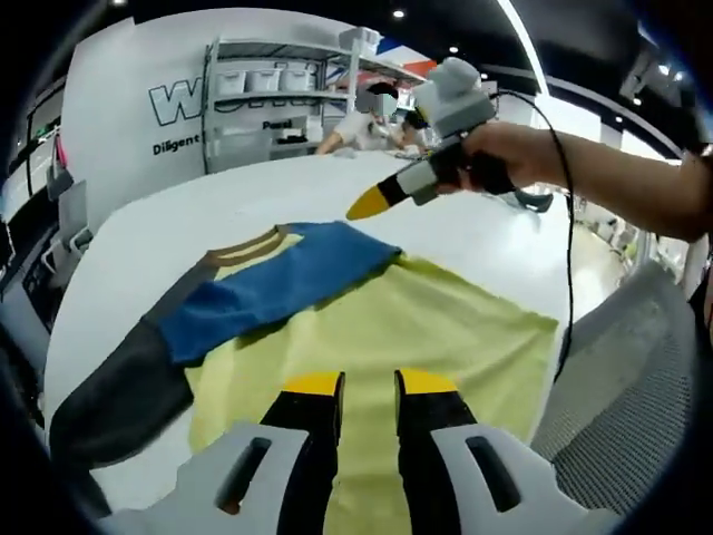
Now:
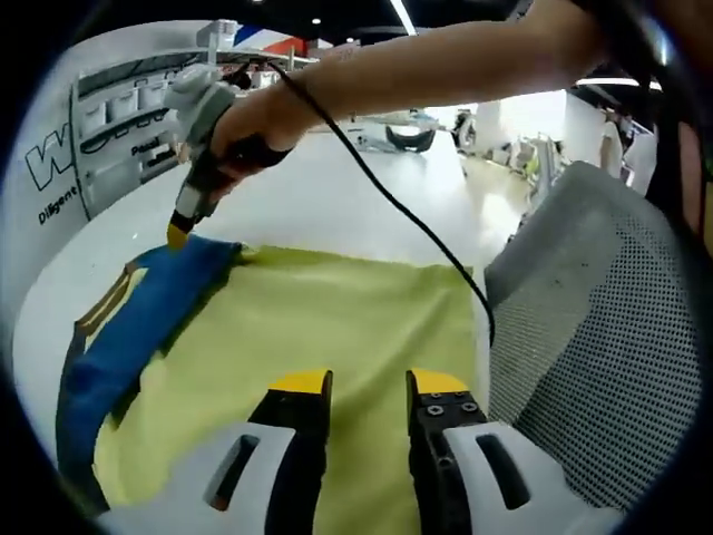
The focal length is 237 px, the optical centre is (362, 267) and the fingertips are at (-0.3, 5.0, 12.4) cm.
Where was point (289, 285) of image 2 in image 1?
[428, 292]
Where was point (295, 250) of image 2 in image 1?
[438, 267]
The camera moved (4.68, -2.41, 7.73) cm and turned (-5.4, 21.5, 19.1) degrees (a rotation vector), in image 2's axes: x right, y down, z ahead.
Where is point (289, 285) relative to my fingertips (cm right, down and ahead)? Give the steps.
In image 1: (428, 292)
Lens distortion: too large to triangulate
Estimated depth ≈ 20.8 cm
Right of the camera ≈ -6.7 cm
Down from the camera ≈ 1.7 cm
Offset = (right, down, depth) − fingertips = (-6.7, 1.7, 20.8) − (-0.3, 5.0, 12.4) = (-6.4, -3.3, 8.4) cm
Would closing now pinch that exact spot? no
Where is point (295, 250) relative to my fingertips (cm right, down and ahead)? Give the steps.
In image 1: (438, 267)
Lens distortion: too large to triangulate
Estimated depth ≈ 23.9 cm
Right of the camera ≈ -6.9 cm
Down from the camera ≈ -1.8 cm
Offset = (right, down, depth) − fingertips = (-6.9, -1.8, 23.9) − (-0.3, 5.0, 12.4) = (-6.6, -6.8, 11.5) cm
Would closing now pinch that exact spot? no
